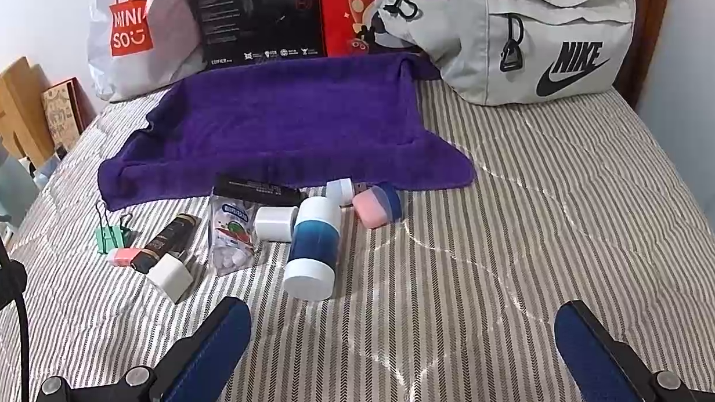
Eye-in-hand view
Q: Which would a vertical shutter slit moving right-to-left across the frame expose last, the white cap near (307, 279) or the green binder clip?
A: The green binder clip
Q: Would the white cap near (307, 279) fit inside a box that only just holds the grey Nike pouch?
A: Yes
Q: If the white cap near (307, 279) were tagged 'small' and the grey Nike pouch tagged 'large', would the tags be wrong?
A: No
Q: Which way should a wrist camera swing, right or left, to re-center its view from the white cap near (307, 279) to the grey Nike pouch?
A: Right
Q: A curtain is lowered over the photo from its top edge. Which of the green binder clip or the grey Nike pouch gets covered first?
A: The grey Nike pouch
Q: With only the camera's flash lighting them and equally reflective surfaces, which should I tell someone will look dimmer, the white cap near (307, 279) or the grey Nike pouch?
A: The grey Nike pouch
